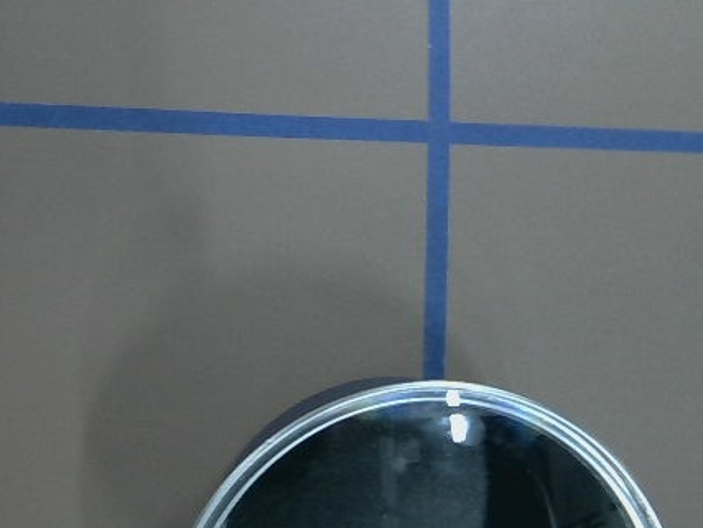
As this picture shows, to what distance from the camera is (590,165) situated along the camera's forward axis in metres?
0.36

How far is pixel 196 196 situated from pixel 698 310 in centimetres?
23.6

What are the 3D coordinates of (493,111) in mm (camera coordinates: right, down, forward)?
(64, -69, 351)

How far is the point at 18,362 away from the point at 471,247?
0.20 meters

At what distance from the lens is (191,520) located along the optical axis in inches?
12.75

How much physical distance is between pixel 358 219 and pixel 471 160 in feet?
0.19

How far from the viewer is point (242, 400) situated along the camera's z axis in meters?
0.33

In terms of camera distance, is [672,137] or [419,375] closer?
[419,375]

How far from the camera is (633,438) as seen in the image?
0.35 metres

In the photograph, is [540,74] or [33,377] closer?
[33,377]

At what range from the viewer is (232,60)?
13.24 inches

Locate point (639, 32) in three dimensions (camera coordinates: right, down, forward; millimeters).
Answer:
(133, -107, 363)

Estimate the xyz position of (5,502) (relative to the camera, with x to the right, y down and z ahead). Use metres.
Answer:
(-0.146, 0.101, 0.314)

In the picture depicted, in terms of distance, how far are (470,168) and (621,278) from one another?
0.09 metres

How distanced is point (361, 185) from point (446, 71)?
6.5cm

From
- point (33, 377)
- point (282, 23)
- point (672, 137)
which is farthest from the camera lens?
point (672, 137)

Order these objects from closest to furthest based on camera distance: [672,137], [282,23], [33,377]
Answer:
[33,377] → [282,23] → [672,137]

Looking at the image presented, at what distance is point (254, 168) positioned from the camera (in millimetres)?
335

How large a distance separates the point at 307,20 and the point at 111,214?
4.78 inches

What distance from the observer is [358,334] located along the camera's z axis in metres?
0.34

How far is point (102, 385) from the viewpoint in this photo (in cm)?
32.2

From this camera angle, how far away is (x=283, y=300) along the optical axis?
0.33 m

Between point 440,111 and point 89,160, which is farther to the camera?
point 440,111
